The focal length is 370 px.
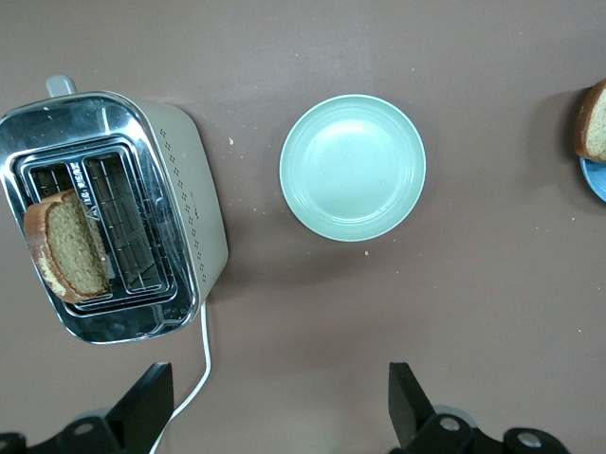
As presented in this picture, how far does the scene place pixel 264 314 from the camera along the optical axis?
0.579m

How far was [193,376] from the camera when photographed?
23.85 inches

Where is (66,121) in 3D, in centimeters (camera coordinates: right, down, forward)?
(-21.2, -9.4, 33.0)

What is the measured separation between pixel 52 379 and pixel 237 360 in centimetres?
31.1

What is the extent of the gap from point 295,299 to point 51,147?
14.69 inches

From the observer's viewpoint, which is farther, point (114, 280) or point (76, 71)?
point (76, 71)

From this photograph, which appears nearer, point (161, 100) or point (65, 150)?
point (65, 150)

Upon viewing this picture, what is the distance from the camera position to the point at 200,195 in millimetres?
441

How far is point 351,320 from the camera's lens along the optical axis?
583 millimetres

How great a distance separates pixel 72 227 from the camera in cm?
35.4

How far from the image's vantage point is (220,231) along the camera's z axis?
0.502 m

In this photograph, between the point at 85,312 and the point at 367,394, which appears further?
the point at 367,394

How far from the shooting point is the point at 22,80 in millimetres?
493

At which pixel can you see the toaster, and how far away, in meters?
(193, 218), 0.401 meters

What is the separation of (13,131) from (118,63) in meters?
0.205

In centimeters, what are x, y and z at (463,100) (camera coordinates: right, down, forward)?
(22.0, -17.3, 50.2)

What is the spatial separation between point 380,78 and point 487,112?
15.7 cm

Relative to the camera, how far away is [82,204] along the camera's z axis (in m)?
0.350
